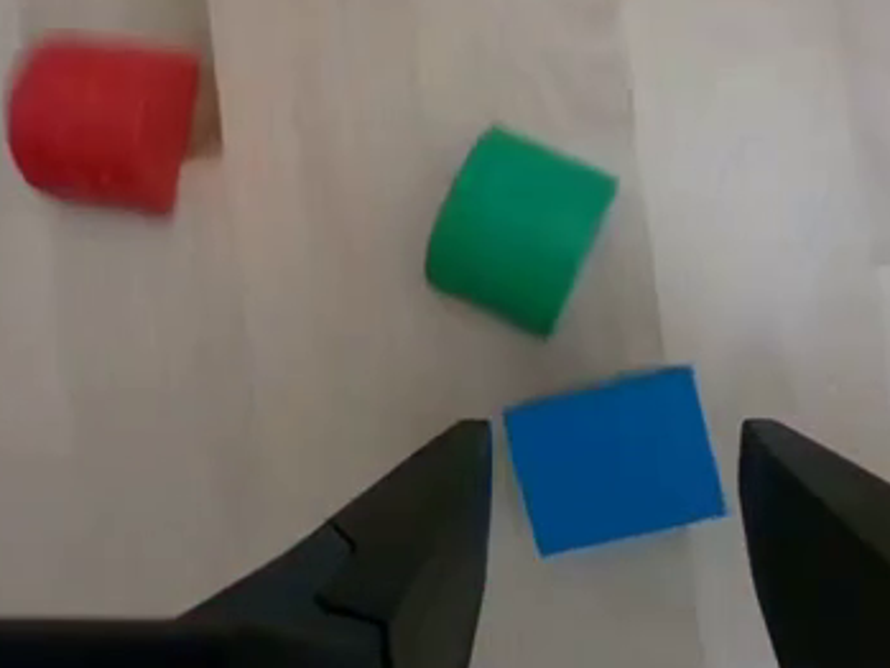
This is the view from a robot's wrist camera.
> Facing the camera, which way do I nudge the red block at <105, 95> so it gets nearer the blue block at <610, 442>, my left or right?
left
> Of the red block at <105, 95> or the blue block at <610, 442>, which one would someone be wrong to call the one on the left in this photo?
the blue block
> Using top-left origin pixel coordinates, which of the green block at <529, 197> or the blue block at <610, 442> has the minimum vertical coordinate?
the green block
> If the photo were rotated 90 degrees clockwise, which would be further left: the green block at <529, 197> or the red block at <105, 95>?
the green block
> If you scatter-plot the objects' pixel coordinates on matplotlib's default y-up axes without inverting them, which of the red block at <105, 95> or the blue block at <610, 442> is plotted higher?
the blue block
